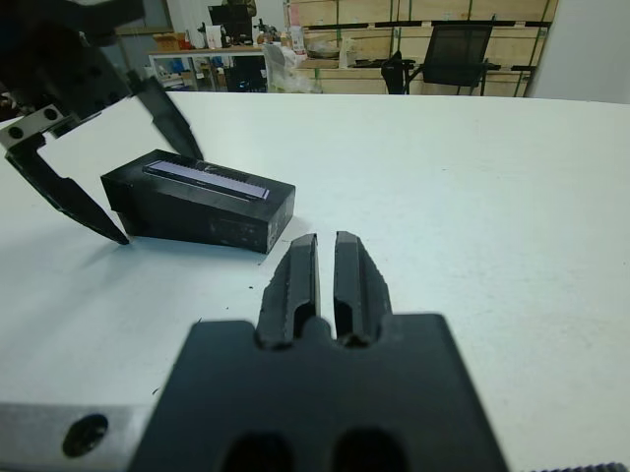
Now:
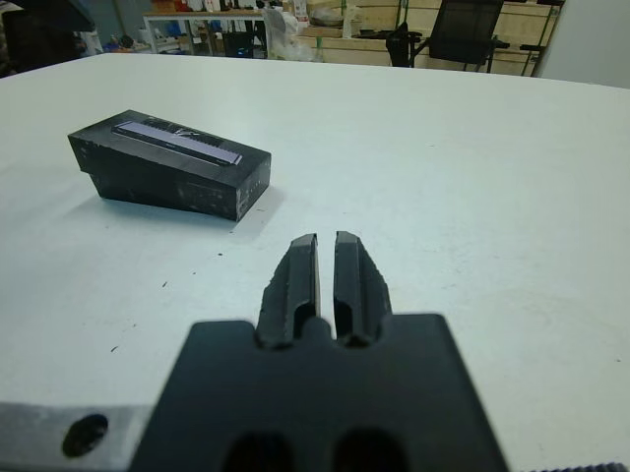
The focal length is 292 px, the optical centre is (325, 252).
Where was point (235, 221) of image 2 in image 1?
[265, 254]
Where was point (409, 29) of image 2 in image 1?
[403, 56]
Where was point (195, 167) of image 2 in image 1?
[223, 203]
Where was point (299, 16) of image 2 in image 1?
[297, 50]
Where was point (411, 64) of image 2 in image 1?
[407, 90]
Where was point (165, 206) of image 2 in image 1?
[193, 241]
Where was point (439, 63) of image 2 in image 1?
[433, 87]
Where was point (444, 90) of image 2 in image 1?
[446, 116]
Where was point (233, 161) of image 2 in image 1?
[262, 196]
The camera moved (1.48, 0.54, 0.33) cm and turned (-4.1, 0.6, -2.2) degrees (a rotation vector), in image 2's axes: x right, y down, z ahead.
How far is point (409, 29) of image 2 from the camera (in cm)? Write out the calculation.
In image 1: (403, 56)
Lens distortion: small
Without the rotation = (403, 56) rotated by (4.1, -0.6, 2.2) degrees = (412, 28)
Parallax in x = 412 − 409 = 3 px, too small to triangulate
Depth ≈ 221.1 cm
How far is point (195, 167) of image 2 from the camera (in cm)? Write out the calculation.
In image 1: (223, 203)
Lens distortion: small
Without the rotation = (223, 203) rotated by (4.1, -0.6, 2.2) degrees = (220, 177)
Parallax in x = 220 − 195 = 25 px
Pixels from centre = 220 − 325 = -105 px
Depth = (focal length × move right − pixels from centre × move ahead) ÷ parallax = (292 × 1.48 − (-105) × 0.33) ÷ 25 = (432.16 − (-34.65)) ÷ 25 = 466.81 ÷ 25 = 18.7 cm
